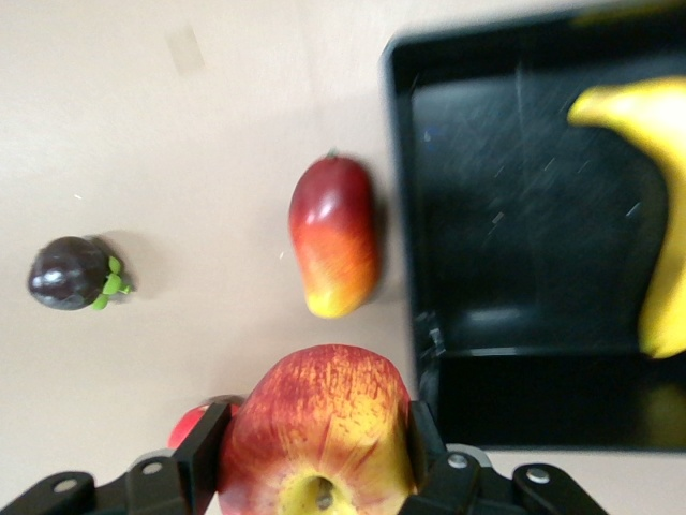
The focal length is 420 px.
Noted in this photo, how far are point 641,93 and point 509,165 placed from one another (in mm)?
84

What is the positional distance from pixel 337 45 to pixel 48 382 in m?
0.447

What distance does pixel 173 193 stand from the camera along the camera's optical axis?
34.6 cm

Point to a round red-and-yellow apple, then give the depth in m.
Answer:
(322, 397), 0.127 m

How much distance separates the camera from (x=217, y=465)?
13.7 centimetres

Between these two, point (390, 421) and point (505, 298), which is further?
point (505, 298)

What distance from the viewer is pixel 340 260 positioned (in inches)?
11.02

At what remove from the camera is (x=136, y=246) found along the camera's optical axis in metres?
0.369

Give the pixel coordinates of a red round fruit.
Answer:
[189, 424]

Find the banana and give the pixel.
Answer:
(673,145)

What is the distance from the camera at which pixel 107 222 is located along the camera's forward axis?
366 millimetres

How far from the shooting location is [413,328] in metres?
0.239

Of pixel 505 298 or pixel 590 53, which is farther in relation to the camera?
pixel 505 298

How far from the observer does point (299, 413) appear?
4.84 inches

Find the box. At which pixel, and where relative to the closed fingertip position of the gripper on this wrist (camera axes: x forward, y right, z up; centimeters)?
(515, 215), offset (14.1, 13.4, 9.7)

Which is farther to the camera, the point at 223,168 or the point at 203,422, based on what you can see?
the point at 223,168

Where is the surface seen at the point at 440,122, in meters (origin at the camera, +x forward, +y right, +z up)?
(0.294, 0.066, 0.099)

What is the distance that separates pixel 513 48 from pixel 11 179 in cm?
42.2

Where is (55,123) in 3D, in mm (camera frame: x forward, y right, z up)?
(344, -244, 116)

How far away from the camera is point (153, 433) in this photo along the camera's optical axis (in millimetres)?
438

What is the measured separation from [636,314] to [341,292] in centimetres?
22.5
